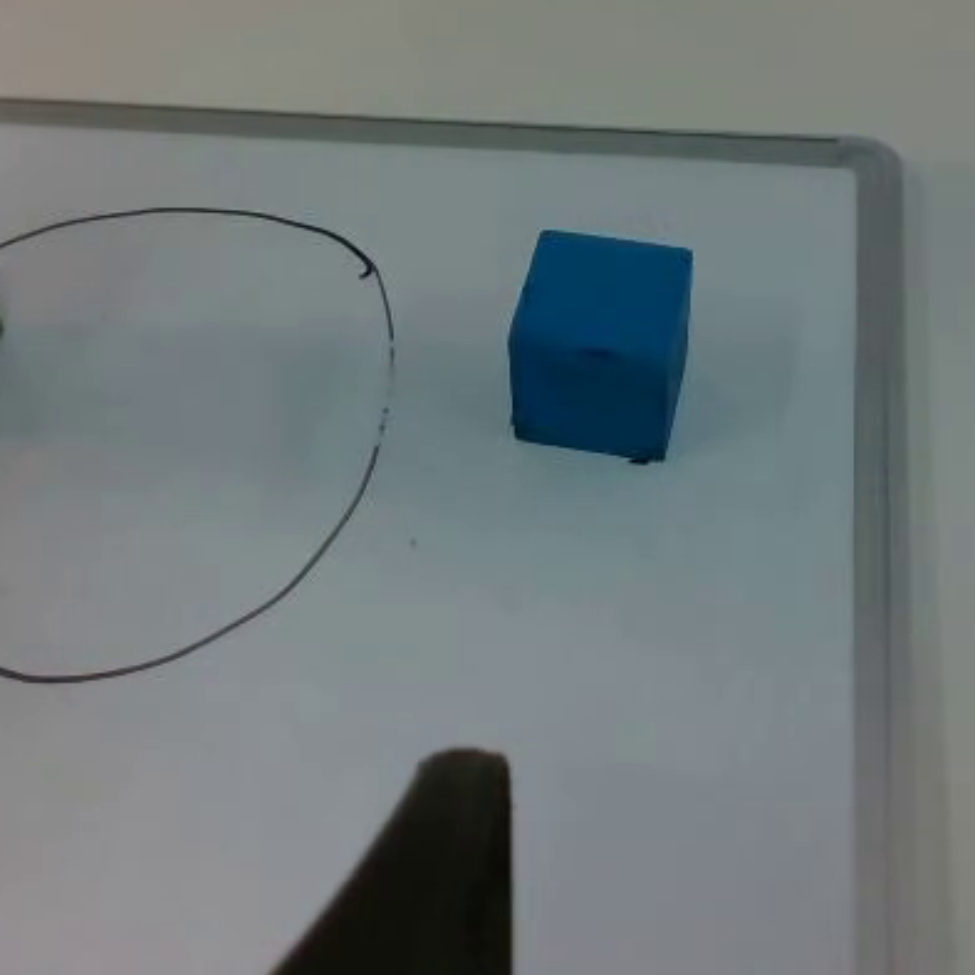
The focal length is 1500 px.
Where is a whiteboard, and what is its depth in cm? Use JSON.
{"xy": [639, 629], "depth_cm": 43.9}
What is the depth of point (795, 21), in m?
0.650
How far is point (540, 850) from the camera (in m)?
0.393
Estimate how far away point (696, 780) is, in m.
0.405
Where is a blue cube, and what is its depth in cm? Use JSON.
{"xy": [602, 320], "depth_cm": 45.1}
